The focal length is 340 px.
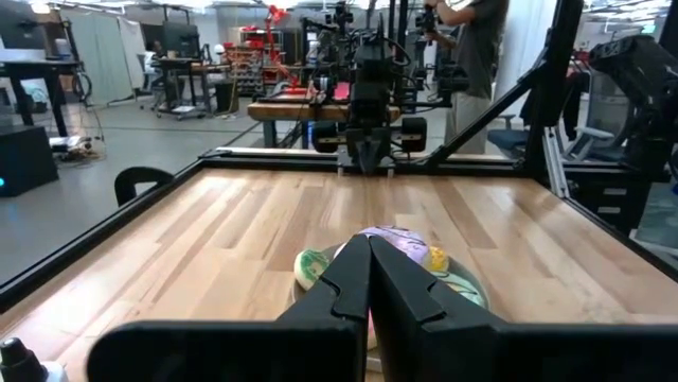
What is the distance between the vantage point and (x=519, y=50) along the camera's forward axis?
322.3 centimetres

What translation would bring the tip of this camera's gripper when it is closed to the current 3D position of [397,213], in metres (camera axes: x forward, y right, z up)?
(0.488, 0.087, -0.015)

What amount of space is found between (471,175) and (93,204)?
110.15 inches

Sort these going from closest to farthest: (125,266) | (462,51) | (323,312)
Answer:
(323,312), (125,266), (462,51)

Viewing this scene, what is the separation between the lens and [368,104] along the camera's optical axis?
0.555 m

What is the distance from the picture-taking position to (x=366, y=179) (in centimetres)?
74.7

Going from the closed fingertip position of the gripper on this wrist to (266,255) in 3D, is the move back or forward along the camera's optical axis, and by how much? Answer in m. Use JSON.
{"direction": "forward", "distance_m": 0.365}

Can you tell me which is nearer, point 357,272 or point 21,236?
point 357,272

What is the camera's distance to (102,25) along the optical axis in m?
4.535

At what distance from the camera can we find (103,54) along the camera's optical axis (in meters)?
4.618

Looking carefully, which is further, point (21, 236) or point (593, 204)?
point (21, 236)

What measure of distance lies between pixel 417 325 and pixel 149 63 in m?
5.606

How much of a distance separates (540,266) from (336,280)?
1.539ft

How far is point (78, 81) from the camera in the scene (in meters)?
4.142

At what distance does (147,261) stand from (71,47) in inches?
201.67

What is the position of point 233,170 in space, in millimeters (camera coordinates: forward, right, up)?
(805, -254, 56)

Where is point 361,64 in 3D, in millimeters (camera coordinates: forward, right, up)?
(543, 32, 206)

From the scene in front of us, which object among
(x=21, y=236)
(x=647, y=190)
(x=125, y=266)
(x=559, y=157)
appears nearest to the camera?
(x=125, y=266)

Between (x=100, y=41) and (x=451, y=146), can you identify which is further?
(x=100, y=41)

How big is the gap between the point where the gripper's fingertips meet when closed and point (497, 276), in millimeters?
383

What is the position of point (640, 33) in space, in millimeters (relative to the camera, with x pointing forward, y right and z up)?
(709, 623, 334)

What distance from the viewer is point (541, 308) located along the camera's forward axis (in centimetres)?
37.9

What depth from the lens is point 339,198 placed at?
2.149 feet

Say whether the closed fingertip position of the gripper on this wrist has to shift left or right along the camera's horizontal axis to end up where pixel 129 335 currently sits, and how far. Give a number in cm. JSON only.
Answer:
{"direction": "left", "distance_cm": 3.2}

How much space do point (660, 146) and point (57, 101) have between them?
5.108 metres

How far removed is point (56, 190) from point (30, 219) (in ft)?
1.708

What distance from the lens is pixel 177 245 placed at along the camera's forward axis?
1.619 ft
